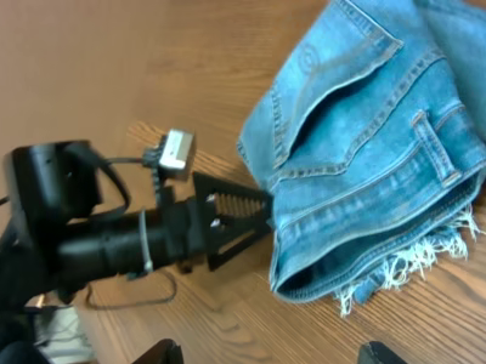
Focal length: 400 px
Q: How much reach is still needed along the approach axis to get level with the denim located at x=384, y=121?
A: approx. 20.2 cm
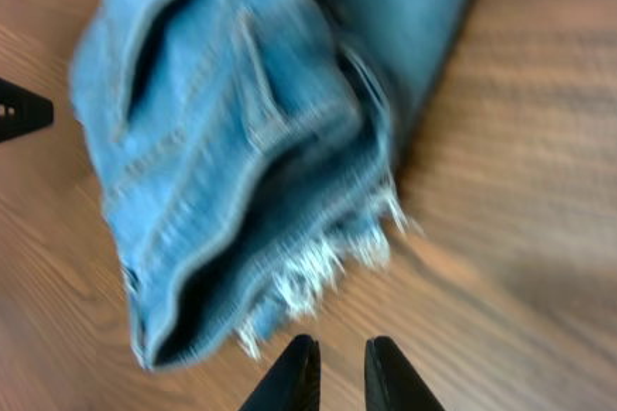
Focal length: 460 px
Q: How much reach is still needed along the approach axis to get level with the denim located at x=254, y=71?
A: approx. 10.8 cm
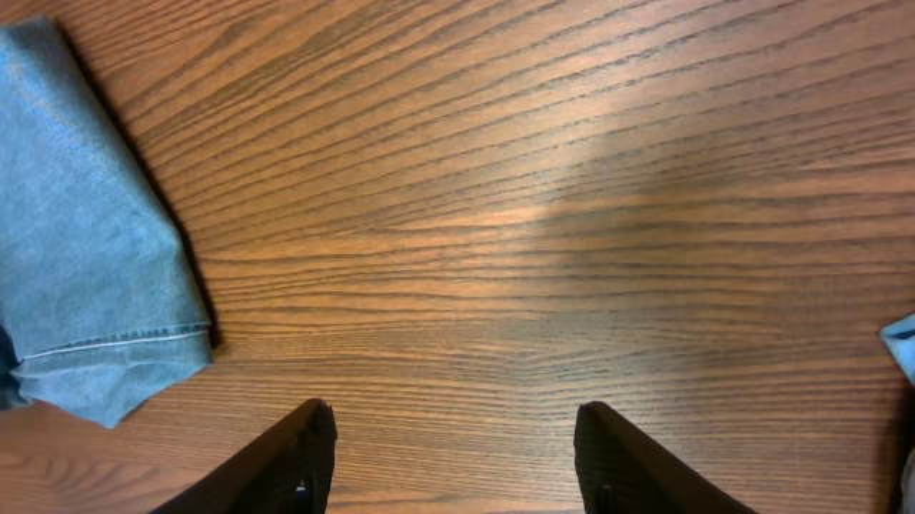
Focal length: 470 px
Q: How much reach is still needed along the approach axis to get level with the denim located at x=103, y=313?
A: approx. 20.2 cm
